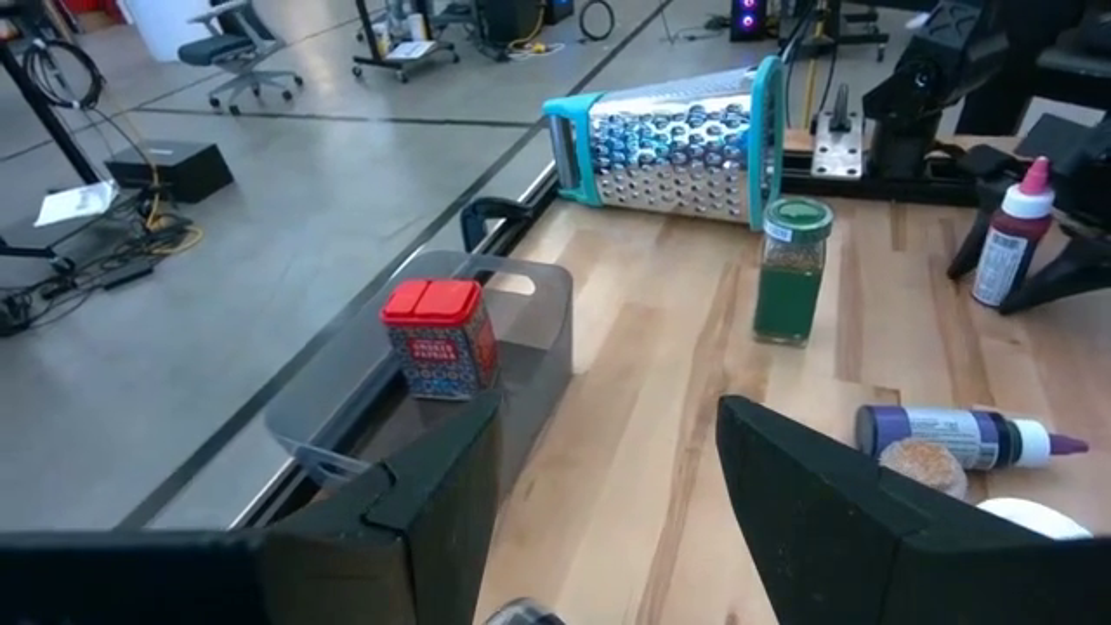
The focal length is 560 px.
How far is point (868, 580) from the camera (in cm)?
6.2
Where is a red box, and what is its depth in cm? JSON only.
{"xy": [436, 339], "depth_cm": 39.3}
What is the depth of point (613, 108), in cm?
55.9
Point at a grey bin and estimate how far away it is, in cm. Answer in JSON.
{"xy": [519, 313], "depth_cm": 45.8}
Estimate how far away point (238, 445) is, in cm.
156.5
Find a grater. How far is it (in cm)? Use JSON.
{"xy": [676, 129], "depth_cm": 52.8}
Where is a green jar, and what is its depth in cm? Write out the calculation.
Pixel: (794, 269)
Endpoints: (780, 343), (801, 197)
Size in pixels = √((801 - 780)² + (343 - 197)²) = 148 px
Physical size ≈ 11.3 cm
Depth = focal length × physical size / size in pixels = 560 × 11.3 / 148 = 42.8 cm
